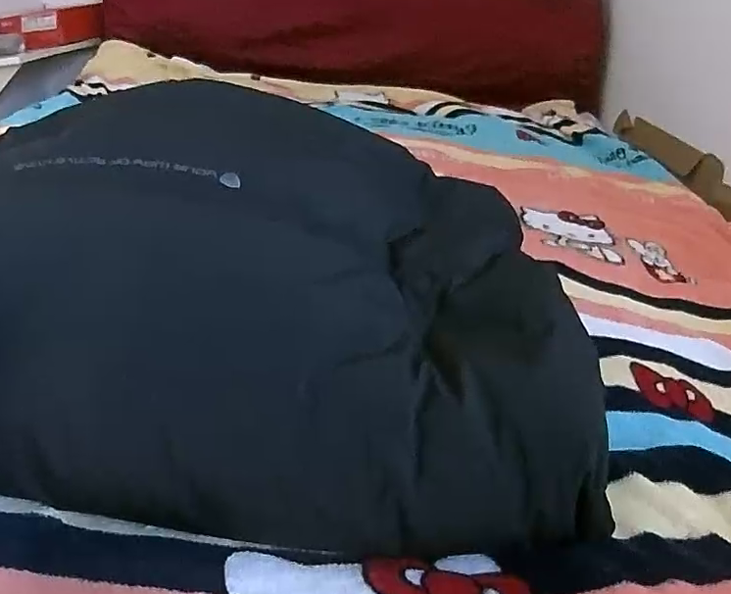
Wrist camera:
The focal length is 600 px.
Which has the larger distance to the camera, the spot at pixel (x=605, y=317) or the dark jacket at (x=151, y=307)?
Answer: spot at pixel (x=605, y=317)
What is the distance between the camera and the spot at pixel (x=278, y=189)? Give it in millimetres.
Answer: 293
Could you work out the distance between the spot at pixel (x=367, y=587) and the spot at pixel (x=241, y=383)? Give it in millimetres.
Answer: 99
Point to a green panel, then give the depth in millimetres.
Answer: not visible
